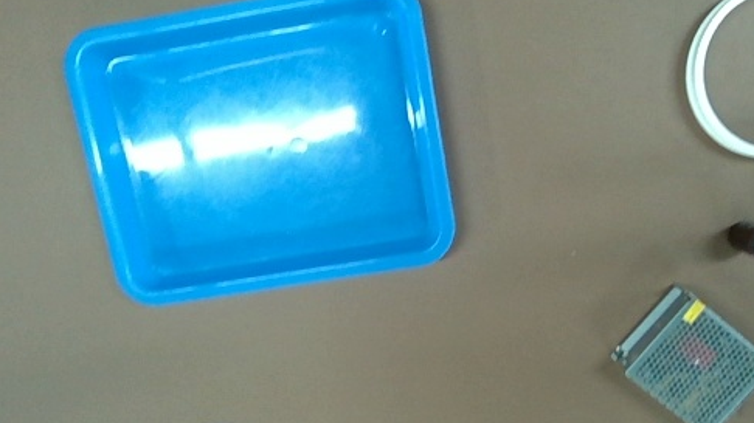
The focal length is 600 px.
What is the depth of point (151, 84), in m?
0.58
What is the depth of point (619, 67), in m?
0.57
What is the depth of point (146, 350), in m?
0.62
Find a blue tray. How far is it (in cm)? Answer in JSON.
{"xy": [261, 134], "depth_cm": 58.6}
